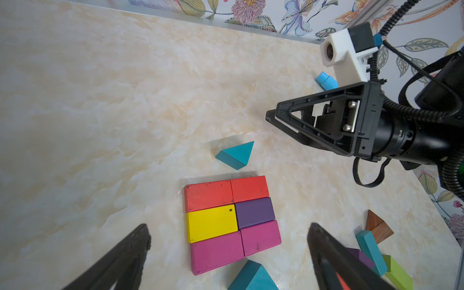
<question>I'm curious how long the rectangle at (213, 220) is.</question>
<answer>approximately 0.06 m</answer>
